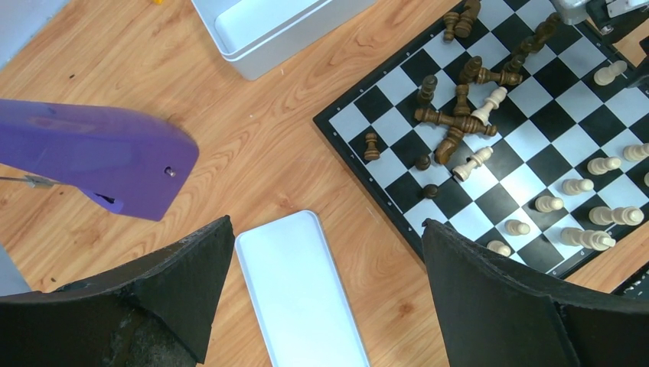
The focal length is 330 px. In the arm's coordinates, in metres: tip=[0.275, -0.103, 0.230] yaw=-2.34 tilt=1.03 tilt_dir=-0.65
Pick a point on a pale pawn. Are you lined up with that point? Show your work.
Pale pawn: pixel (602, 164)
Spot straight below the gripper: (365, 227)
Offset right in the picture ≈ 0.220 m
Offset up in the picture ≈ 0.060 m
Picture right, in the arm's axes = (cos(yaw), sin(yaw)) = (cos(-2.34), sin(-2.34)) = (-0.696, -0.718)
Picture up, in the arm's axes = (-sin(yaw), cos(yaw)) = (0.718, -0.696)
Move = offset right * picture right + offset up * picture up = 0.220 * (-0.696, -0.718) + 0.060 * (0.718, -0.696) = (-0.110, -0.200) m
New position = tip + move = (0.275, -0.103) + (-0.110, -0.200) = (0.165, -0.303) m
Length of the move = sqrt((-0.110)^2 + (-0.200)^2) = 0.228 m
Lined up (within 0.02 m)? 0.228 >= 0.02, so no
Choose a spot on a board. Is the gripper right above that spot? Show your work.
Board: pixel (569, 121)
Spot straight below the gripper: (365, 227)
Offset right in the picture ≈ 0.203 m
Offset up in the picture ≈ 0.106 m
Picture right, in the arm's axes = (cos(yaw), sin(yaw)) = (cos(-2.34), sin(-2.34)) = (-0.696, -0.718)
Picture up, in the arm's axes = (-sin(yaw), cos(yaw)) = (0.718, -0.696)
Move = offset right * picture right + offset up * picture up = 0.203 * (-0.696, -0.718) + 0.106 * (0.718, -0.696) = (-0.065, -0.220) m
New position = tip + move = (0.275, -0.103) + (-0.065, -0.220) = (0.210, -0.323) m
Length of the move = sqrt((-0.065)^2 + (-0.220)^2) = 0.229 m
Lined up (within 0.02 m)? 0.229 >= 0.02, so no
